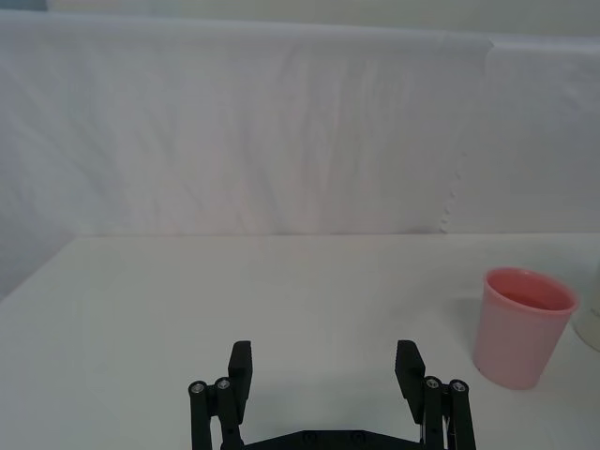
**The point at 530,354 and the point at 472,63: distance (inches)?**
Estimated: 15.5 in.

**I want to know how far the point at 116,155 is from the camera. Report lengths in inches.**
The depth is 21.0 in.

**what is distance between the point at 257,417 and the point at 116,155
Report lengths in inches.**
16.5 in or so.

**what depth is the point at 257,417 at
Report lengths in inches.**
The point at 257,417 sits about 11.6 in away.

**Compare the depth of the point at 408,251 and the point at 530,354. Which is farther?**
The point at 408,251.

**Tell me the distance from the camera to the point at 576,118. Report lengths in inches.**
22.2 in from the camera.

